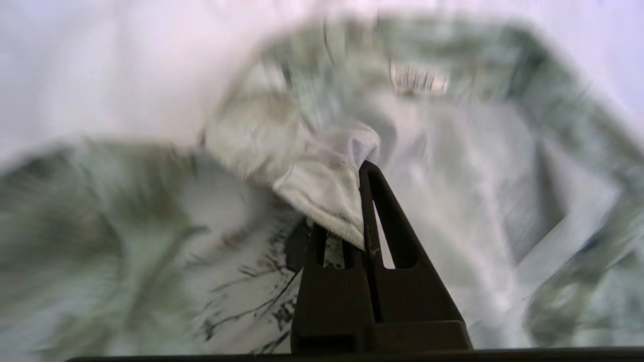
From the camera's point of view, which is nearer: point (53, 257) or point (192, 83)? point (53, 257)
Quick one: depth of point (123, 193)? around 14.4 cm
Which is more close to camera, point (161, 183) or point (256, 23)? point (161, 183)
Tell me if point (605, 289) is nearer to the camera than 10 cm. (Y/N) N
